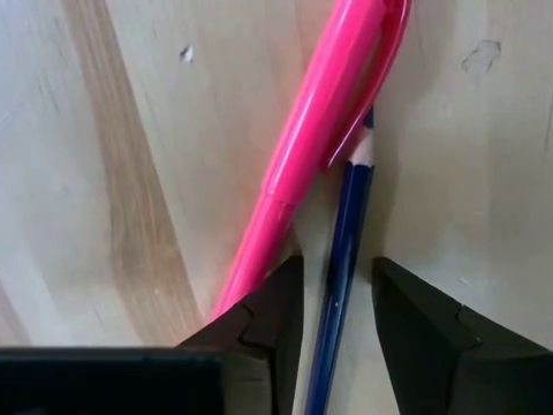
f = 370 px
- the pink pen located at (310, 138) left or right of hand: Left.
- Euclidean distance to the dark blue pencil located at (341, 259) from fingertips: 0.010 meters.
